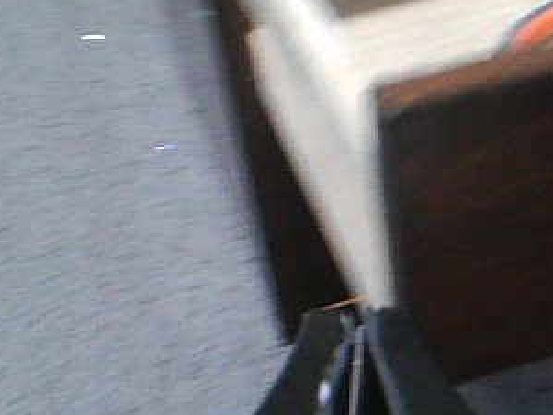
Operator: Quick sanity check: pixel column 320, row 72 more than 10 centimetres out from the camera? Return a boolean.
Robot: true
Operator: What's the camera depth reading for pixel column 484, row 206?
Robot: about 16.6 centimetres
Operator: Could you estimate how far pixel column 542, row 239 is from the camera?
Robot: about 17.5 centimetres
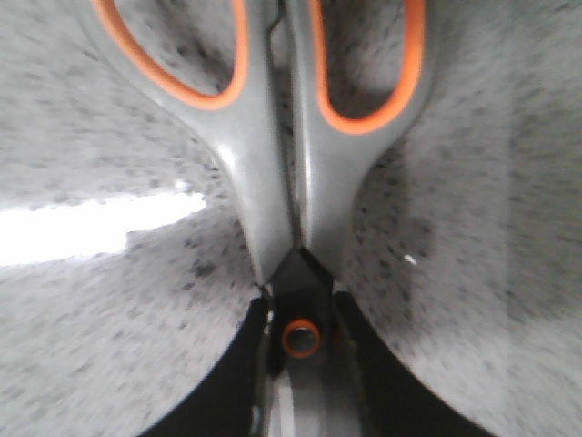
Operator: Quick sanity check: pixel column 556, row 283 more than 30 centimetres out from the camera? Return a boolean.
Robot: false
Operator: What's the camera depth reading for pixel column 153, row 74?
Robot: about 9.7 centimetres
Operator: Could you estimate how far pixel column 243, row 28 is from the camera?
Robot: about 9.8 centimetres
